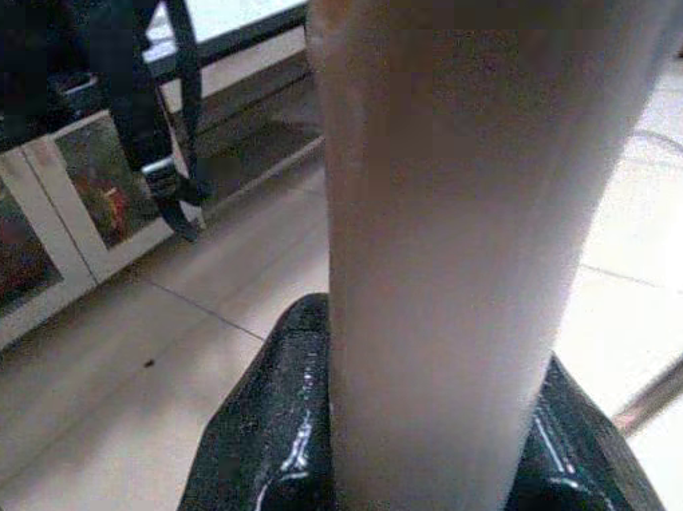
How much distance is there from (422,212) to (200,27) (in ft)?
2.13

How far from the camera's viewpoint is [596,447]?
5.8 centimetres

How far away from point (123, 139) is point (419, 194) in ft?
1.49

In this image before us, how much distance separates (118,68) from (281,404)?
1.472 ft

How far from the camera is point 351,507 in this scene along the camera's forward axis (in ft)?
0.20

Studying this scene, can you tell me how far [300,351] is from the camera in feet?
0.22

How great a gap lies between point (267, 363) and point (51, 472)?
1.07m

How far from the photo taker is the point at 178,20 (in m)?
0.54

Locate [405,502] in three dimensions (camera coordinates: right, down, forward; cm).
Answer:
(0.7, 2.6, 5.6)

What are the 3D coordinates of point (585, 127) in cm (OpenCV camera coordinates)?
(2.2, -1.1, 4.8)

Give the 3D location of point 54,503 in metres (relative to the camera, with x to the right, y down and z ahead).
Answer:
(-0.474, 0.410, 0.896)

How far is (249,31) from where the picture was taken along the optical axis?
614 mm

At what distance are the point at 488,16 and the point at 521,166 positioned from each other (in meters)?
0.01

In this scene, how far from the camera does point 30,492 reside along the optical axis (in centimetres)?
91.9

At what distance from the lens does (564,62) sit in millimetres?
45

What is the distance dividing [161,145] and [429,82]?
1.519ft

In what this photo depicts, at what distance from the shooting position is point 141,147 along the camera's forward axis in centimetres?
46.3

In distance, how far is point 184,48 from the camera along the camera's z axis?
54.5cm
